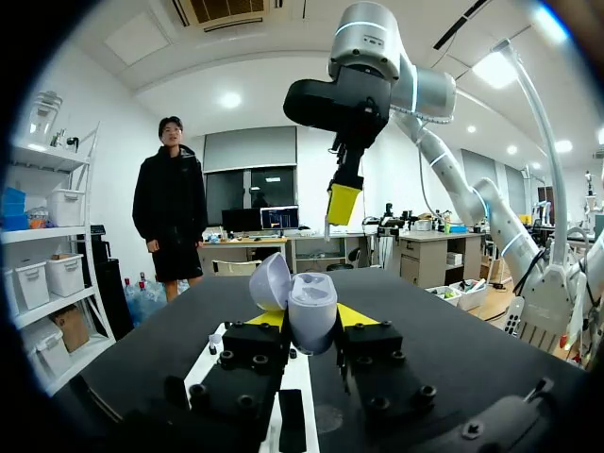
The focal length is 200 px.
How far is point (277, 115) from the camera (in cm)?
253.3
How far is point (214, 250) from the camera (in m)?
2.711
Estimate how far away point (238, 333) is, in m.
0.075
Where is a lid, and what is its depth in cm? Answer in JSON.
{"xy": [271, 278], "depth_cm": 10.5}
